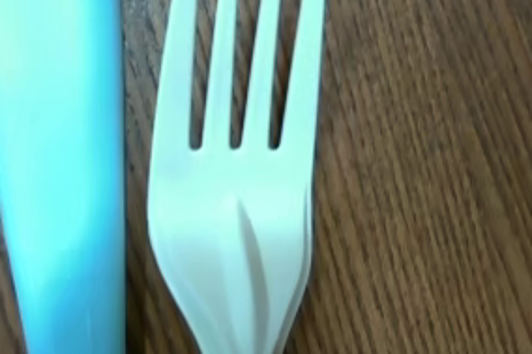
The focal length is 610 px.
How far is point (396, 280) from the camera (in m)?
0.107
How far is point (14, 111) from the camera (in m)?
0.085
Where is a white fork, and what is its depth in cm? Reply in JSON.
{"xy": [229, 193], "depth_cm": 9.5}
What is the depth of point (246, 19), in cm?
10.0
